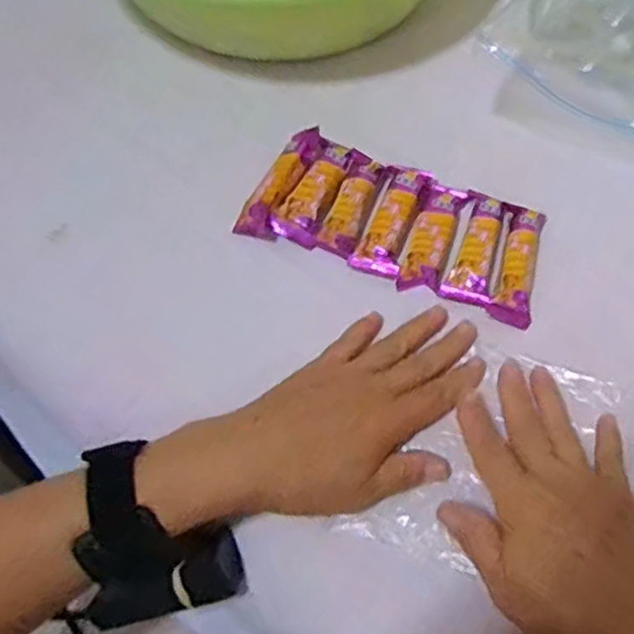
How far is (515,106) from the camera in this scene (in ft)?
1.659

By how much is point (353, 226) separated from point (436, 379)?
4.86 inches

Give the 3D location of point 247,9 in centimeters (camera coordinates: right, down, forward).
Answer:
(-4.5, -21.6, 48.0)

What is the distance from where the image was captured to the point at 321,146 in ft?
1.608

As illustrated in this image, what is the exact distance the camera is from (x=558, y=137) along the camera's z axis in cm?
49.9

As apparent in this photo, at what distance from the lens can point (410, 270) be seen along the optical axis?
0.439 meters

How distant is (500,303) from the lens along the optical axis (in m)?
0.422

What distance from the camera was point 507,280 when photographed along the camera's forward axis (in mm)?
426

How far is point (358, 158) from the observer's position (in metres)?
0.488

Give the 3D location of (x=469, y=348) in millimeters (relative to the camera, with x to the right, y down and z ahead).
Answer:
(99, 20, 422)

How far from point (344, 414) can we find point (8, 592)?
167 millimetres

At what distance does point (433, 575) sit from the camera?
0.367 meters

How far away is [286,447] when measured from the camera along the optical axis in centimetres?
36.1

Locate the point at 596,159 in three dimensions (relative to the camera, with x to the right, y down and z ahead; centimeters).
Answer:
(21.9, -12.3, 48.9)

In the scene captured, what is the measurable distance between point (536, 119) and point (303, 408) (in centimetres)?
30.0

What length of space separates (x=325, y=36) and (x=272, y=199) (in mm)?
148

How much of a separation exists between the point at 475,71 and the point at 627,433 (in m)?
0.302
